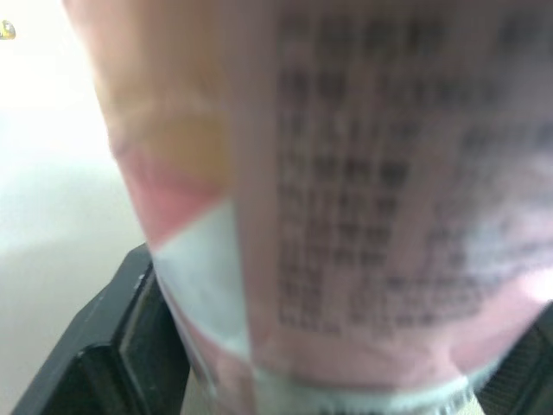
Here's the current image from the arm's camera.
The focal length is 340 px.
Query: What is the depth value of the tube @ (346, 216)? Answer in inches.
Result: ~2 in
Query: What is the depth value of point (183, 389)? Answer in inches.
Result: ~3 in
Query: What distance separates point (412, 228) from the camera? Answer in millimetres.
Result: ~44 mm
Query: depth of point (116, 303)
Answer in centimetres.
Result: ~6 cm
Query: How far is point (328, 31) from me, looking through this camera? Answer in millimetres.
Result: ~38 mm
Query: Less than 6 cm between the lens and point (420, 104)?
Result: yes
